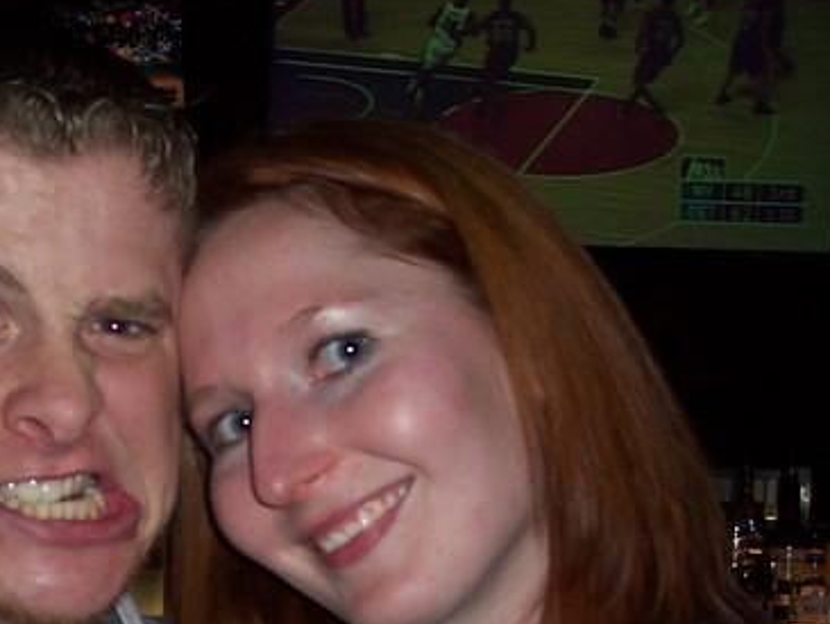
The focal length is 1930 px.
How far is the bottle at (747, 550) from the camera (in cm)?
400.0
